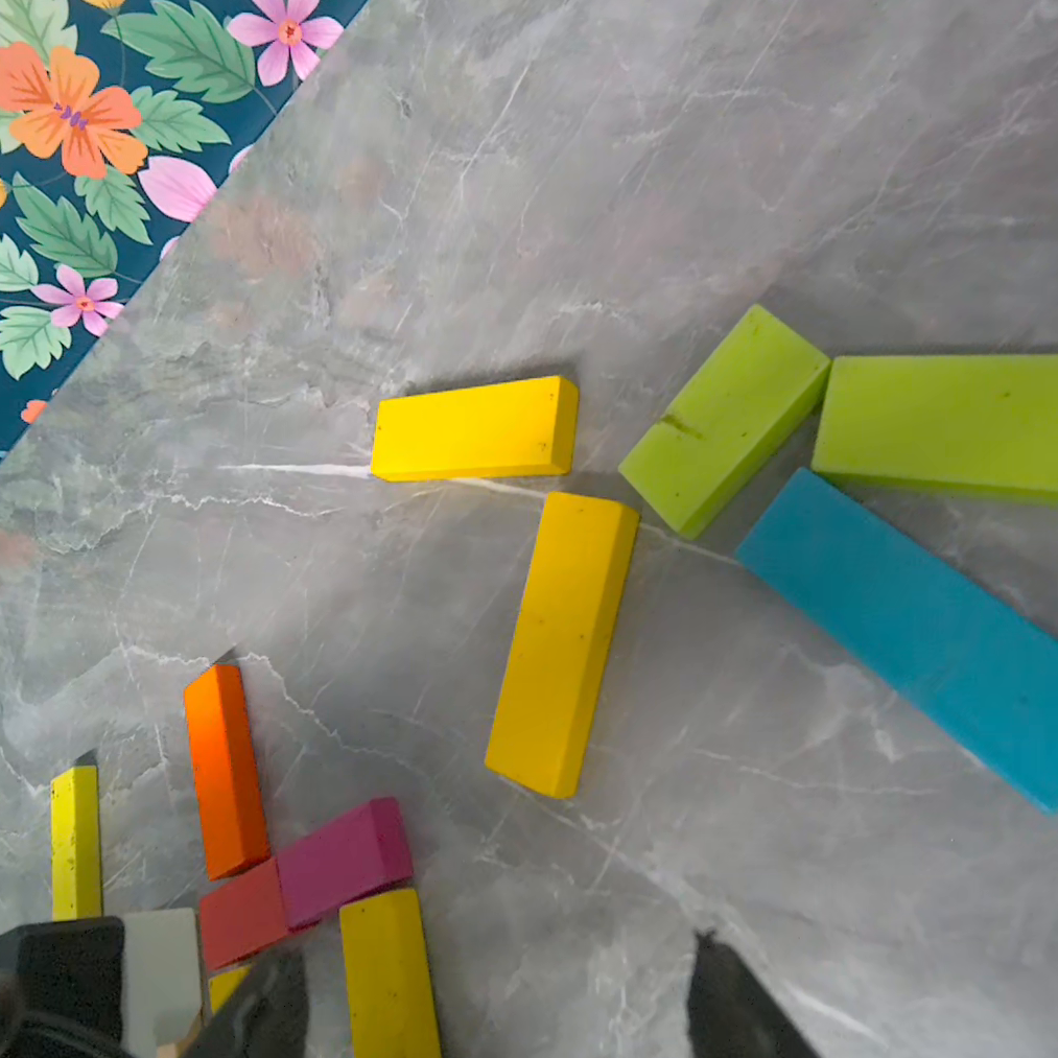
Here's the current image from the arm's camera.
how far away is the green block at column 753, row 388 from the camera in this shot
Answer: 202 mm
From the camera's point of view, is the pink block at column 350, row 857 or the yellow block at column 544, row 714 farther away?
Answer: The pink block
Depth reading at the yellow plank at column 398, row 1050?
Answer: 241 mm
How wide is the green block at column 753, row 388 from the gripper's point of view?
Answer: 32 mm
